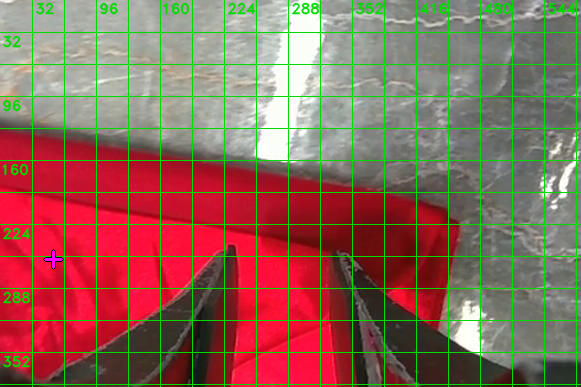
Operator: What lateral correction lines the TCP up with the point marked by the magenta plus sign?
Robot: The left/right gap between the gripper fingers and the point marked by the magenta plus sign measures 3.5 inches to the left.
